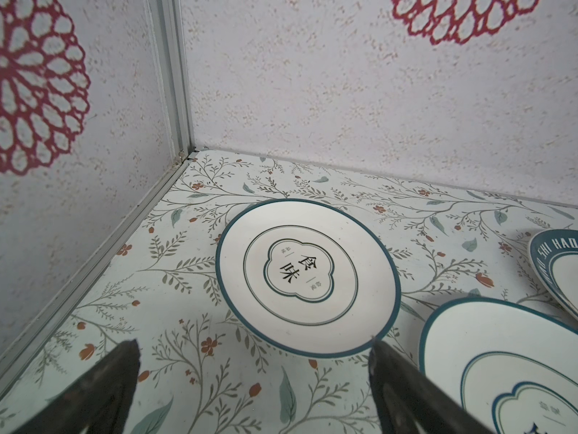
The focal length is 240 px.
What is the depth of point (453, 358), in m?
0.193
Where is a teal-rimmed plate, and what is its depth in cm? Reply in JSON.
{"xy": [305, 268], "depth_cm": 24.5}
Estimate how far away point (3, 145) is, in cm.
21.1
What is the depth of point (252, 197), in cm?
33.5
